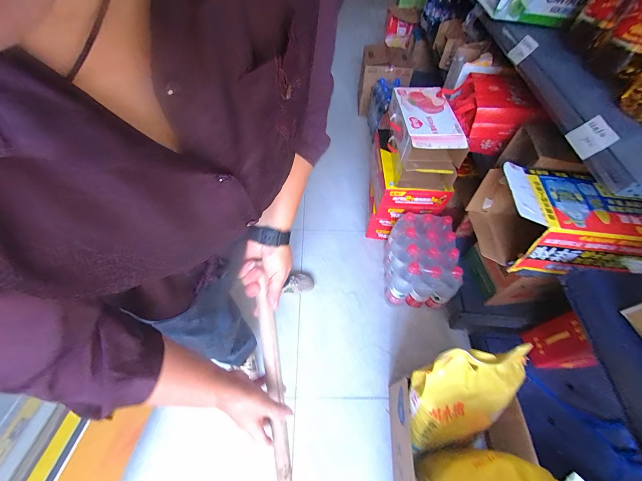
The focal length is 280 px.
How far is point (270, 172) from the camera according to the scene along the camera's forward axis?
27.1 centimetres

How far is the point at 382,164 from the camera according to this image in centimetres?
128.4

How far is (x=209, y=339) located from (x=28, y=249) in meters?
0.54

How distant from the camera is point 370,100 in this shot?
2066 millimetres

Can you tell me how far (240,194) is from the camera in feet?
0.85

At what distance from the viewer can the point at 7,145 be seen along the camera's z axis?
120mm

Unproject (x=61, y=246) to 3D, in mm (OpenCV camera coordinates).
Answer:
(-165, 4, 176)

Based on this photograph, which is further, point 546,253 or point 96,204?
point 546,253

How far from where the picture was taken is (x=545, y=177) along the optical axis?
2.614 ft

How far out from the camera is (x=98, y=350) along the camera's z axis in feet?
0.96

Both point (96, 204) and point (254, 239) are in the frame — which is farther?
point (254, 239)

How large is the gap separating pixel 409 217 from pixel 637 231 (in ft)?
2.17

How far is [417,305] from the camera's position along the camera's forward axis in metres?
1.18

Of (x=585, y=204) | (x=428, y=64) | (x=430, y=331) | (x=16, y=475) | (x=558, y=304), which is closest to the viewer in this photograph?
(x=16, y=475)

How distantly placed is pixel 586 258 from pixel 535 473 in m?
0.56

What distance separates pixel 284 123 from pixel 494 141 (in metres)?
1.17

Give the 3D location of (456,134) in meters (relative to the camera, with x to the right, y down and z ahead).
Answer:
(0.500, -0.394, 1.024)

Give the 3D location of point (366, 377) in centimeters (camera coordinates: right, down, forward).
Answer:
(18.3, 55.0, 111.4)

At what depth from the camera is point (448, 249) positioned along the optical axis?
3.676 feet

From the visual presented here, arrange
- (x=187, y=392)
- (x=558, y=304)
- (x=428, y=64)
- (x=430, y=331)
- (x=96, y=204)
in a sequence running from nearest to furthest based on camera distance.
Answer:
1. (x=96, y=204)
2. (x=187, y=392)
3. (x=558, y=304)
4. (x=430, y=331)
5. (x=428, y=64)

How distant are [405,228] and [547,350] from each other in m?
0.68

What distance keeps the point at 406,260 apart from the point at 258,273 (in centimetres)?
90.9

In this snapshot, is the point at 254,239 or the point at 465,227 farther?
the point at 465,227
